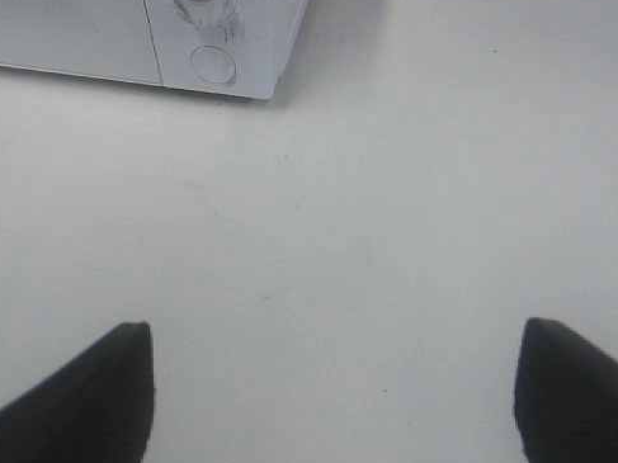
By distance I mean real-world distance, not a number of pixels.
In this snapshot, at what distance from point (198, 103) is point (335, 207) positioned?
163 millimetres

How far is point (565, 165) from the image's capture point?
1.630 ft

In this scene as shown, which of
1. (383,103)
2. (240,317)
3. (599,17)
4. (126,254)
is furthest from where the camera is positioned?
(599,17)

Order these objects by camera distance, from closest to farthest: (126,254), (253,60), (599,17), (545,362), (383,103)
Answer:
1. (545,362)
2. (126,254)
3. (253,60)
4. (383,103)
5. (599,17)

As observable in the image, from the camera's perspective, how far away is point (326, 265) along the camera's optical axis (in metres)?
0.434

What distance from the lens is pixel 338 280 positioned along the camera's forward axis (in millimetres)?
426

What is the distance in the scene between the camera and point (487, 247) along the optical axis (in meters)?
0.444

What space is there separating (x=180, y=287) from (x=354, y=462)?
15.8 cm

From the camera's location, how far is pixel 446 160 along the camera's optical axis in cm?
49.8

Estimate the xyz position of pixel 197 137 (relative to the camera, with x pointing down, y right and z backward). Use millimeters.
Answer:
(-76, -90, -513)

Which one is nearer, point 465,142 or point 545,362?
point 545,362

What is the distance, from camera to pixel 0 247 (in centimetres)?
44.4

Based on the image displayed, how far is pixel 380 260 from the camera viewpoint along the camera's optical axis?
0.436 metres

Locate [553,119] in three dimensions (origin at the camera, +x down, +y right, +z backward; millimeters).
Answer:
(-95, 209, -530)

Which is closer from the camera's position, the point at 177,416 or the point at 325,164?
the point at 177,416

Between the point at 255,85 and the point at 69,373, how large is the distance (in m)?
0.434

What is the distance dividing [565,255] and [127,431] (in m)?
0.394

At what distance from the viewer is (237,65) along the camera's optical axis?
49.6 centimetres

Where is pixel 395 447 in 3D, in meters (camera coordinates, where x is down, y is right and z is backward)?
(0.120, 0.048, -0.359)

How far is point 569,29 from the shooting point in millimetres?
615

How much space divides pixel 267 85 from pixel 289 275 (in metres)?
0.168

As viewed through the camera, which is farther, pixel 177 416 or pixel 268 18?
pixel 268 18
